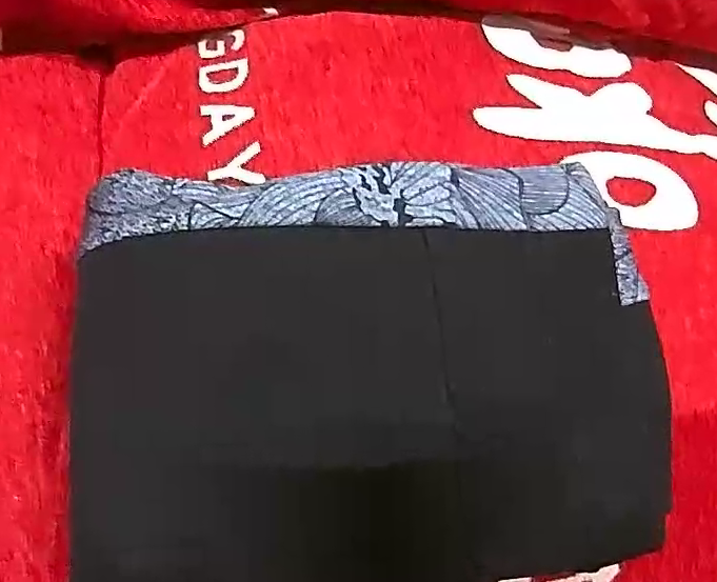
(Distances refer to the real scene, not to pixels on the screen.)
range pixel (673,225) to pixel (124,73) - 0.371 m
viewer distance to pixel (389,333) - 0.254 m
the pants at (364,398) camera depth - 0.244 m
